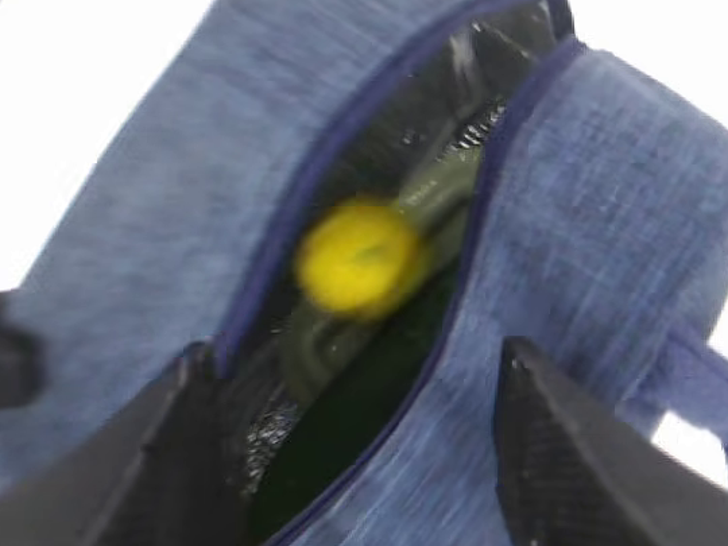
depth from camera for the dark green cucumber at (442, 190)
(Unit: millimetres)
156 mm, roughly.
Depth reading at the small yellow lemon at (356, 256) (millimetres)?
The small yellow lemon at (356, 256) sits about 153 mm away.
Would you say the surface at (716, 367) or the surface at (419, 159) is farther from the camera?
The surface at (419, 159).
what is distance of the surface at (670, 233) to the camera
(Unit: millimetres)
It's 126 mm away.
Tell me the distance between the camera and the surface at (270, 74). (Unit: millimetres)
I'd say 140 mm.
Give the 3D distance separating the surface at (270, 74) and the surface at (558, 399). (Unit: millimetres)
I'd say 89 mm.
